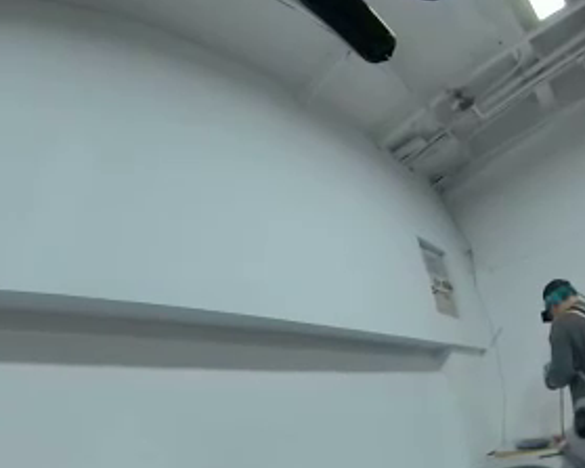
Input: Checking: how far is point (x=135, y=395) from my camera right now in centimetres?
Output: Around 72.5 centimeters.
Input: How far apart, point to point, are point (x=292, y=330) and point (x=290, y=257) in centimetres?
Output: Somewhere around 27.1 centimeters.
Input: What's the as-the-crow-flies distance from point (x=135, y=395) to point (x=38, y=87) in centimetres?
Output: They're about 110.9 centimeters apart.
